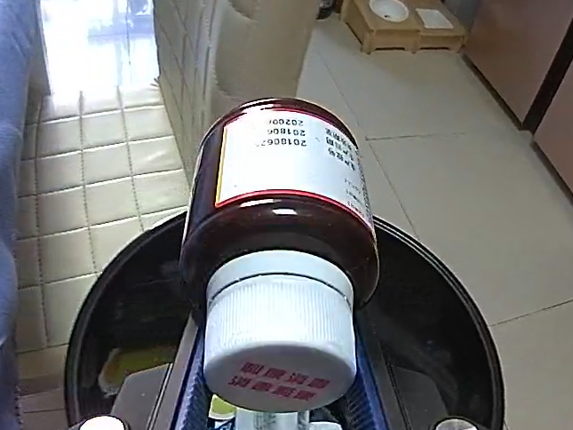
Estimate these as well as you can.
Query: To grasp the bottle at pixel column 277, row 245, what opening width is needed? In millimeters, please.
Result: About 41mm
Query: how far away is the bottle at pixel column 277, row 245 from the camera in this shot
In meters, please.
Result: About 0.107m
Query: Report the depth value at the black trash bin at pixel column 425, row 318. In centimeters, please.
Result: About 31.5cm
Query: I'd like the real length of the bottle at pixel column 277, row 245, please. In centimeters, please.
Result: About 7.0cm
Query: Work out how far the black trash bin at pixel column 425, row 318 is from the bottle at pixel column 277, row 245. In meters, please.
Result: About 0.234m
